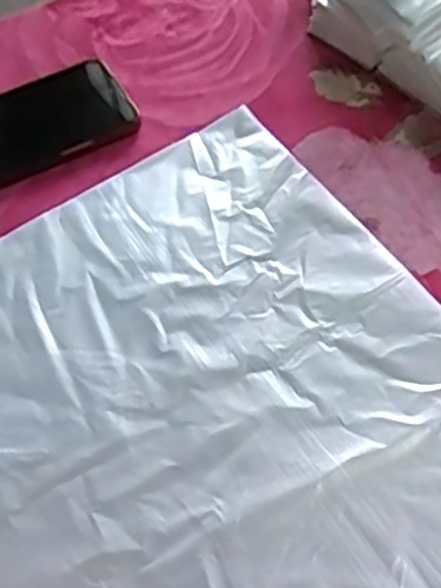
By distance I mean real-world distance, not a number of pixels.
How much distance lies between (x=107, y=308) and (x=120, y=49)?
22.7cm

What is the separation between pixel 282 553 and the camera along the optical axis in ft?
1.141

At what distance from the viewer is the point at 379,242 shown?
0.459 meters

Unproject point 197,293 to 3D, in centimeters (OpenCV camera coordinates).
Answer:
(-1.4, 0.1, 44.0)

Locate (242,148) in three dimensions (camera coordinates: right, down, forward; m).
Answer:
(0.014, -0.092, 0.508)

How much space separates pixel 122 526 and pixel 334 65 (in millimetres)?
356

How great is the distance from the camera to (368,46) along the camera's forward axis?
536mm

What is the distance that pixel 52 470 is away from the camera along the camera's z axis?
378mm

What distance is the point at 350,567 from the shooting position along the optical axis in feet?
1.125

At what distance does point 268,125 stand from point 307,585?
0.305 m

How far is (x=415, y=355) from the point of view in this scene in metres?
0.412

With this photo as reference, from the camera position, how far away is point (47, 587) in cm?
33.7

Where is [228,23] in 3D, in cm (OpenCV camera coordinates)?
(0.5, -19.2, 58.1)

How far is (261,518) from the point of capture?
0.359m

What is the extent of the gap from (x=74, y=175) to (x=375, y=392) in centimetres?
24.1

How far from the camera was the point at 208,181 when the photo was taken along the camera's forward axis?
1.606ft

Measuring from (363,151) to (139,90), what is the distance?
16.0cm

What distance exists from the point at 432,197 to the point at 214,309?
0.156 meters
